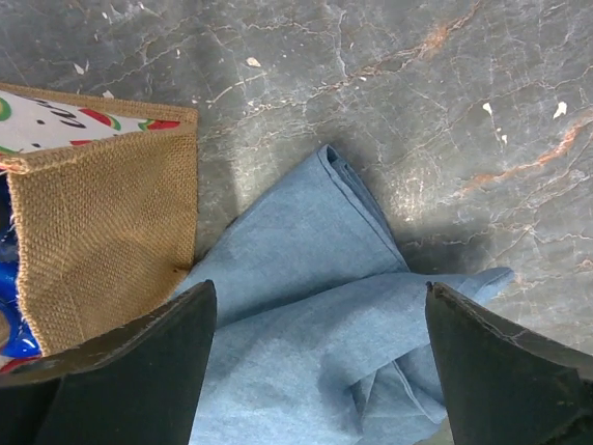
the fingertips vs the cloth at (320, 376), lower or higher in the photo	higher
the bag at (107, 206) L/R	left
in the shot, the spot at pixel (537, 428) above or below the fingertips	below
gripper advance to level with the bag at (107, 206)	7.4 cm
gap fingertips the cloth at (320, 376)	13.1 cm
